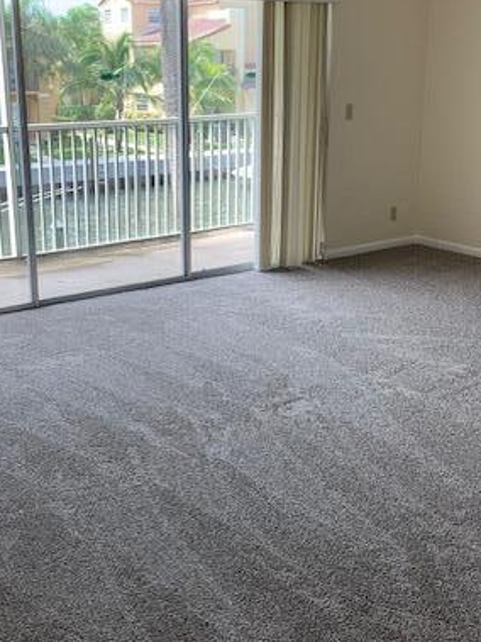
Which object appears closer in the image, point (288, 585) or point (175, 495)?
point (288, 585)

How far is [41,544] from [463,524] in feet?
4.36

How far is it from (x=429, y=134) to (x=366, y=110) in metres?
0.64

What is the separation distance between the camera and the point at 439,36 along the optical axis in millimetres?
5825

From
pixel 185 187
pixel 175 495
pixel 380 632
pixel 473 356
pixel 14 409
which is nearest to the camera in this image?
pixel 380 632

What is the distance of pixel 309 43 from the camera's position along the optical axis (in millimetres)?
5253

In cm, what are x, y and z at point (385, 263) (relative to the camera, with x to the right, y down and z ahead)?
(104, -42, 574)

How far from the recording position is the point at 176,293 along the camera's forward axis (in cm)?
498

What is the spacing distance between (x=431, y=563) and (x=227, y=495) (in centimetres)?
70

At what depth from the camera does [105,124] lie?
553 cm

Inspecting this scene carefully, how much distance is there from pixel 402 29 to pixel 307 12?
3.06ft

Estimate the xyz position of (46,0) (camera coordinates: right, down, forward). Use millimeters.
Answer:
(-1217, -2010, 4809)

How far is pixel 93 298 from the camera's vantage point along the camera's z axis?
487 centimetres

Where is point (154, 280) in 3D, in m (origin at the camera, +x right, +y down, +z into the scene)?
(-0.57, -0.27, 5.23)

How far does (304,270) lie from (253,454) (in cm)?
272

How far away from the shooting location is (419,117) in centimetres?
606

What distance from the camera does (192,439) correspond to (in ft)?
10.2

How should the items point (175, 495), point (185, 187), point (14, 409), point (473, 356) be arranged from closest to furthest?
1. point (175, 495)
2. point (14, 409)
3. point (473, 356)
4. point (185, 187)

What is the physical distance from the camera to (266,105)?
5.19 metres

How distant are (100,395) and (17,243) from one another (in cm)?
231

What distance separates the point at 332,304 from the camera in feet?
15.7

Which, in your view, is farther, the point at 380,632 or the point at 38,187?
the point at 38,187

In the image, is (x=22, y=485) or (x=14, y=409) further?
(x=14, y=409)
